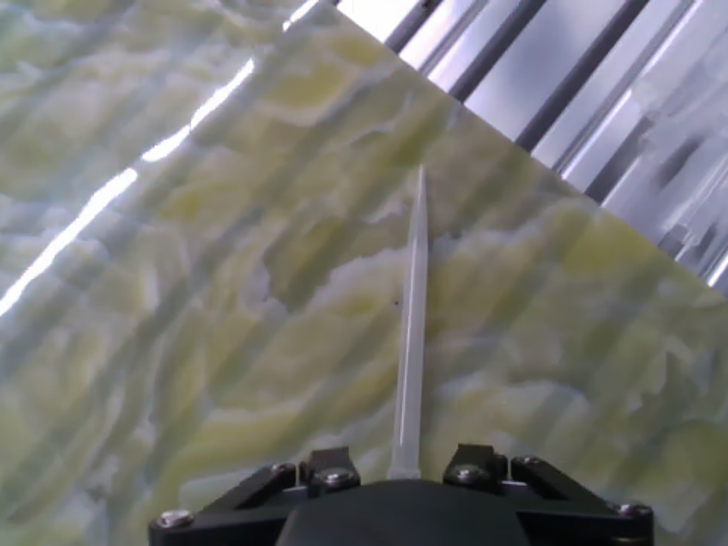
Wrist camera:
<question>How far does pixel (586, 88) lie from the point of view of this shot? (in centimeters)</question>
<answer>31.6 cm</answer>
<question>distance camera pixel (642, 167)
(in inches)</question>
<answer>12.0 in</answer>
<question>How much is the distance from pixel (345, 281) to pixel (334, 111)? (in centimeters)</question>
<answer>8.2 cm</answer>
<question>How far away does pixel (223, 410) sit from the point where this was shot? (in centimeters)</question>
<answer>30.0 cm</answer>
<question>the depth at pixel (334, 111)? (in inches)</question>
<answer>12.8 in</answer>
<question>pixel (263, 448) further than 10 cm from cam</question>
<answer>yes</answer>
